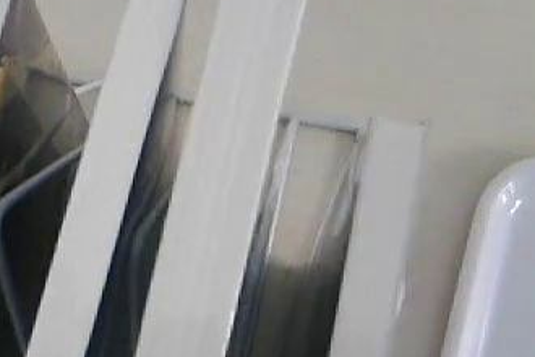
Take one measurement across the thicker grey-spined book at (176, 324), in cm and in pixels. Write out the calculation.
Physical span ≈ 1.8 cm
Edge pixels: (142, 317), (229, 336)
Span in the image = sqrt((229 - 142)^2 + (336 - 317)^2) = 89 px
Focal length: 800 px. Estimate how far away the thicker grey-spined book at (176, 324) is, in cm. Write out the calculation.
Depth = focal length * physical span / span in the image = 800 * 1.8 / 89 = 16.2 cm
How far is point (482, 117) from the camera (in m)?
0.370
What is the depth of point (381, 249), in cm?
16.6
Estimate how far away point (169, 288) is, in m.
0.164
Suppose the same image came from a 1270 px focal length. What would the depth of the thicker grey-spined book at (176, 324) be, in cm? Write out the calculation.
Depth = focal length * physical span / span in the image = 1270 * 1.8 / 89 = 25.7 cm
